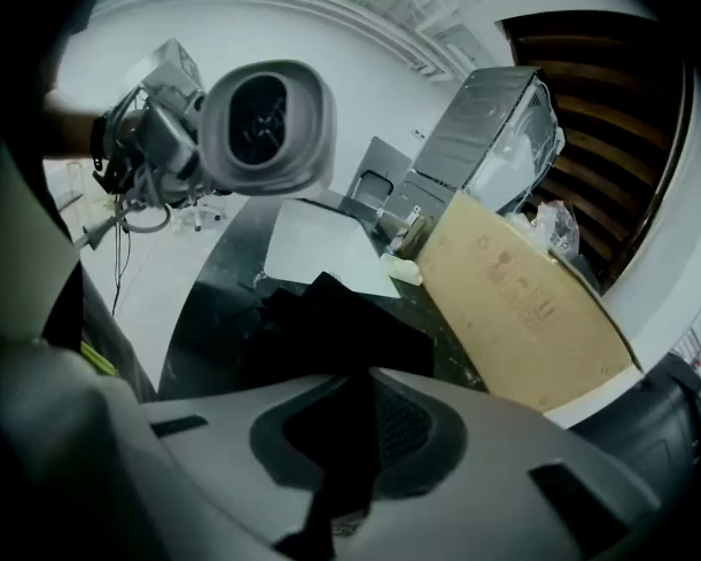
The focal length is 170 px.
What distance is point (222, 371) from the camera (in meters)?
0.139

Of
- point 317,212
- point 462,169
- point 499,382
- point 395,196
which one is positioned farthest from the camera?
point 395,196

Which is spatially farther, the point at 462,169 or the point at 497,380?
the point at 462,169

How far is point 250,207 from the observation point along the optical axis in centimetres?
38.4

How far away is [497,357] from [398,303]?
23.6 centimetres

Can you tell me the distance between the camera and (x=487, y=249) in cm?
30.0

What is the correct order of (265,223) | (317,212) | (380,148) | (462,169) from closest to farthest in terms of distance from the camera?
(265,223) → (317,212) → (462,169) → (380,148)

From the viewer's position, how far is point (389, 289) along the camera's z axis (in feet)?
1.286

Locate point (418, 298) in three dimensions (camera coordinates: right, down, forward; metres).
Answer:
(0.171, 0.047, 0.417)

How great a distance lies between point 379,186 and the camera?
7.571 ft

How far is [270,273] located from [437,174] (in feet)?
3.206

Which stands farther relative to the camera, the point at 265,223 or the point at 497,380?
the point at 265,223

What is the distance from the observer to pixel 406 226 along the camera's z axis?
0.490 m

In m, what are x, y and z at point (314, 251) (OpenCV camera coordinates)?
(-0.079, -0.063, 0.377)

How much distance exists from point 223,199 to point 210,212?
0.213 m

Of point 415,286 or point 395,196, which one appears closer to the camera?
point 415,286

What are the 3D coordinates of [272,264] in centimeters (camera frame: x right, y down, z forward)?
(-13.4, -2.7, 28.4)

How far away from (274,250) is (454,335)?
43.8 cm

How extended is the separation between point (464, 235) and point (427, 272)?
0.153 meters

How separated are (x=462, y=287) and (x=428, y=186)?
75.5cm

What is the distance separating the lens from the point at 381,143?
6.243 feet

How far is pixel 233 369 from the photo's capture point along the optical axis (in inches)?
5.72

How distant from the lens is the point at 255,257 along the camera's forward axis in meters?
0.275
